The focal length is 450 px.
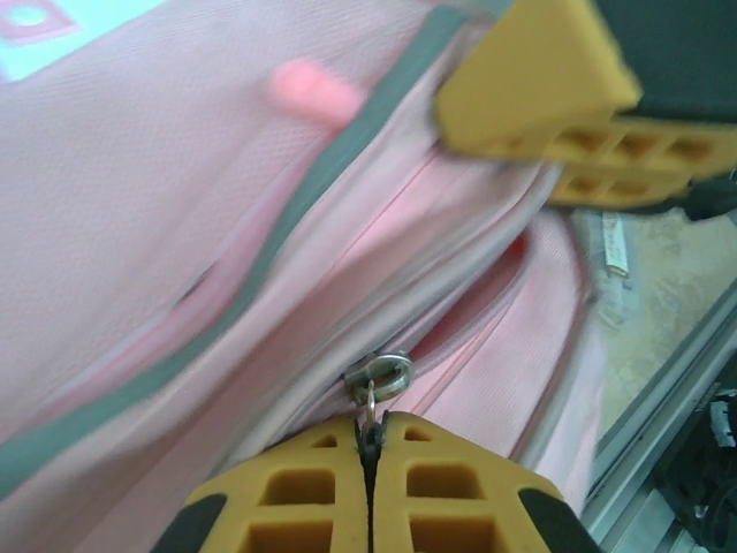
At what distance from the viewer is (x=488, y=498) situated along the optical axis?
6.2 centimetres

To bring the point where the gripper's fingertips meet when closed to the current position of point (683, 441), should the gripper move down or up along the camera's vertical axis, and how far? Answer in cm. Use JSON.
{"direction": "down", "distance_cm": 8.9}

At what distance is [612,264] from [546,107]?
1.049 ft

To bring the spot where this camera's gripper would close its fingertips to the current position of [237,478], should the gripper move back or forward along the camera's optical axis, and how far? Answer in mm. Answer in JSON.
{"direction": "back", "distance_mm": 25}

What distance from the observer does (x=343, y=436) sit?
8.2cm

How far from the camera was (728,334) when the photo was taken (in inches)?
16.21

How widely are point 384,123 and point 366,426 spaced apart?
6.8cm

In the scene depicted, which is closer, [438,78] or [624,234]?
[438,78]

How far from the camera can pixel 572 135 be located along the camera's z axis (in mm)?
97

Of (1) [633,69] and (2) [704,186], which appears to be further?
(2) [704,186]

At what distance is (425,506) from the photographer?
0.061 m

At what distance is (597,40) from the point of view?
83 mm

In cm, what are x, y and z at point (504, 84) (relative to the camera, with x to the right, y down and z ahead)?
(3.0, -4.0, 9.4)

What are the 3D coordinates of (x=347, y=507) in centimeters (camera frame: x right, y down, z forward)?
(-0.2, 3.2, 6.1)

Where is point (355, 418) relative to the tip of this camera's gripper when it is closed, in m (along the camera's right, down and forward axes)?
(-0.003, -0.005, -0.004)

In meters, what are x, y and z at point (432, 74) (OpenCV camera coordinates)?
(0.017, -0.049, 0.111)

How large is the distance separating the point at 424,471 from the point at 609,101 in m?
0.073

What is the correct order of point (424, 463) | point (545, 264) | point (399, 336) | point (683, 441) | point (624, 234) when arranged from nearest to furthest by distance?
point (424, 463)
point (399, 336)
point (545, 264)
point (683, 441)
point (624, 234)

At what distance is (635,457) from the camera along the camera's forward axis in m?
0.315

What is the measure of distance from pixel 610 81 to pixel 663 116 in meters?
0.013

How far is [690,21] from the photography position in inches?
3.35

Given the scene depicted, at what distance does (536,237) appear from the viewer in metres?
0.129

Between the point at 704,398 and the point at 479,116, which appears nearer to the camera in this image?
the point at 479,116

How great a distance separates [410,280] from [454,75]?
4.9 centimetres

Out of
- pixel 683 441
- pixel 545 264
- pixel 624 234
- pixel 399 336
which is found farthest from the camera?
pixel 624 234

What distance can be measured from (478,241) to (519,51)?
4.0cm

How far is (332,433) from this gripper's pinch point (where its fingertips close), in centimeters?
1.4
